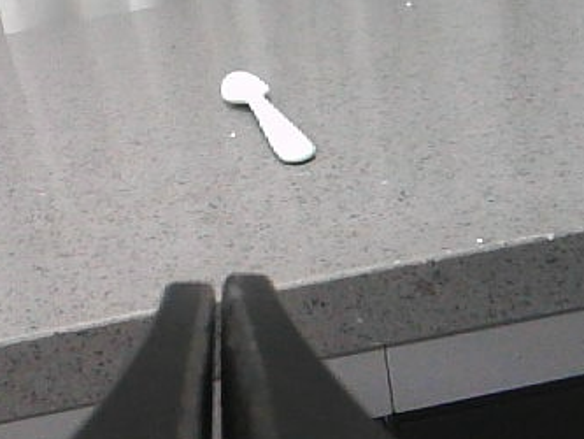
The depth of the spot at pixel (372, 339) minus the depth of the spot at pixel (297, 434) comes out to 331 mm.
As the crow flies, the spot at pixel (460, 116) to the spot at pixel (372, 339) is 186 mm.
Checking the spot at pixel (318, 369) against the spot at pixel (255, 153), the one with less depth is the spot at pixel (318, 369).
